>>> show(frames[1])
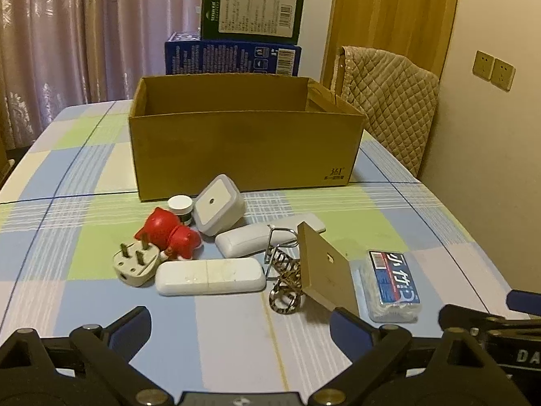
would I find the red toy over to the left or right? Left.
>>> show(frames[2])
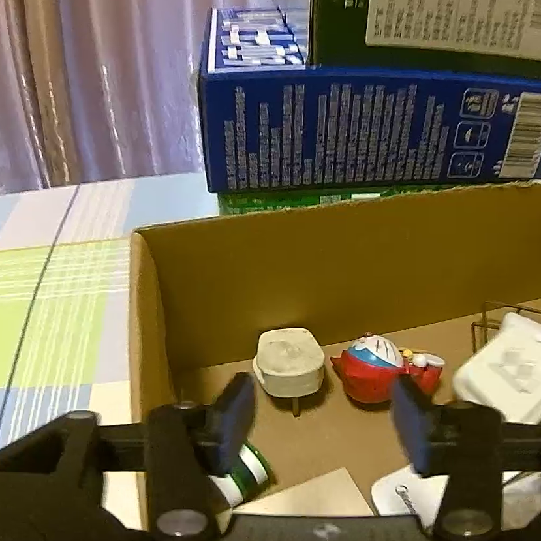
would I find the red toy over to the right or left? Right.
